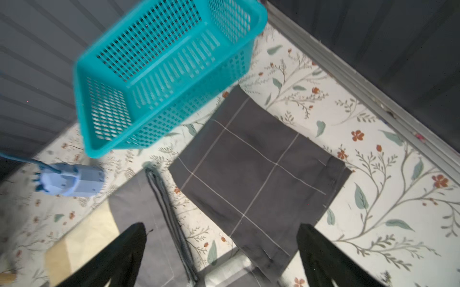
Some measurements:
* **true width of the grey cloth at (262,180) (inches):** 8.8
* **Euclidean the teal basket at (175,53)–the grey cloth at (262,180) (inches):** 14.7
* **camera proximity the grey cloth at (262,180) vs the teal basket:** grey cloth
